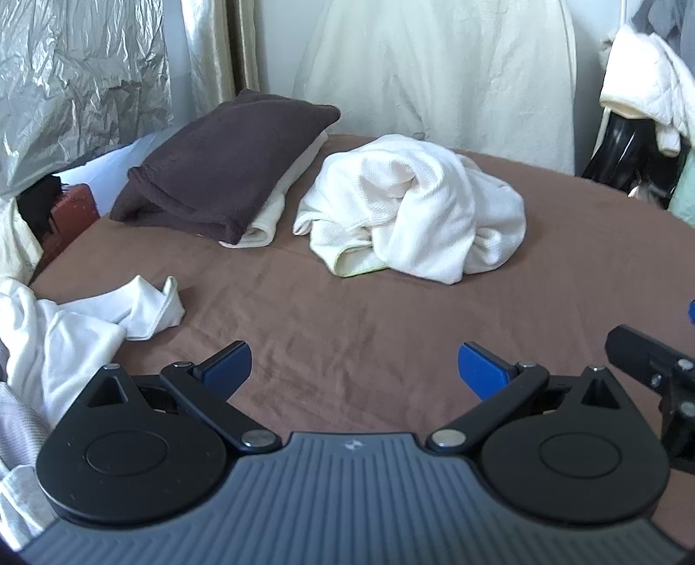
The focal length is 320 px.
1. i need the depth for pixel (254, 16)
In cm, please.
99.4 centimeters
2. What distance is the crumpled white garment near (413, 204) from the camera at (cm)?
33.0 centimeters
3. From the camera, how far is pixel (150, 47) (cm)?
69.6 centimeters
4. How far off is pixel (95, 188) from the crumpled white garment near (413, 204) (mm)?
910 millimeters
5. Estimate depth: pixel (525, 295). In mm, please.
337 millimeters
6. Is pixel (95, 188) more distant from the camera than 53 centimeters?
yes
